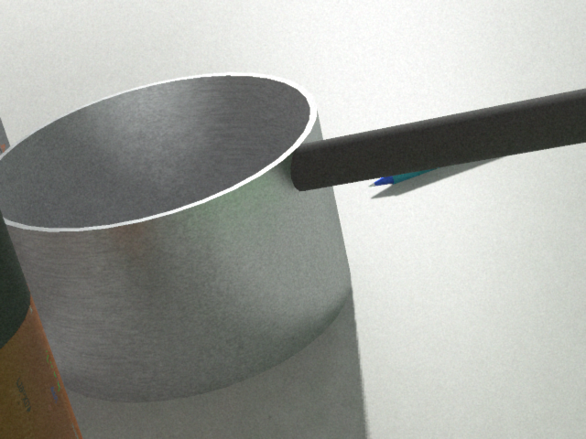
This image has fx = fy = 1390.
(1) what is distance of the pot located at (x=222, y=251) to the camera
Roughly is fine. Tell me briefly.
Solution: About 62 cm.
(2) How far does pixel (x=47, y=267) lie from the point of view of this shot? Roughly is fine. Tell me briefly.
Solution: Looks like 63 cm.
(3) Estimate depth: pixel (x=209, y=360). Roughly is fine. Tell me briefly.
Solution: Pixel (x=209, y=360) sits about 64 cm away.
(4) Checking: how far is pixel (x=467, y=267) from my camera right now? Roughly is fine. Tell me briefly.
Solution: Maybe 70 cm.
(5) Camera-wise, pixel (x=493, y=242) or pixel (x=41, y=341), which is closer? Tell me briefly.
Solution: It looks like pixel (x=41, y=341) is nearer.
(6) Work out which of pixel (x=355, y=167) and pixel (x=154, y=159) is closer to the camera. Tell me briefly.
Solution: The closer one is pixel (x=355, y=167).
